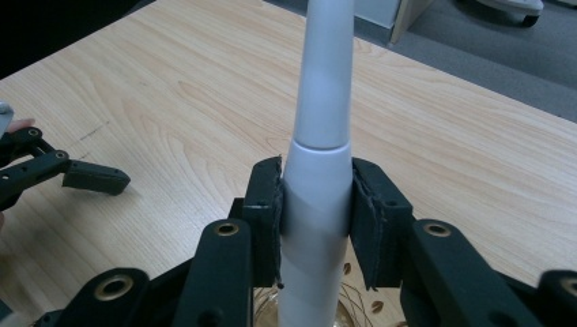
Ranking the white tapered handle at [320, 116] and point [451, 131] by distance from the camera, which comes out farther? point [451, 131]
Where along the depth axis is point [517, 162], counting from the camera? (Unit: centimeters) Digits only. 25.0
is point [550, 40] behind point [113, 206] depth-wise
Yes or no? yes
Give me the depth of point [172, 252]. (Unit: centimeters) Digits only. 20.9
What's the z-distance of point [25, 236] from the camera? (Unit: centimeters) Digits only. 21.7
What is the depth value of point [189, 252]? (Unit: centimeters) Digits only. 20.9
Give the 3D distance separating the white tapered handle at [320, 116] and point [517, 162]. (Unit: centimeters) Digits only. 25.4
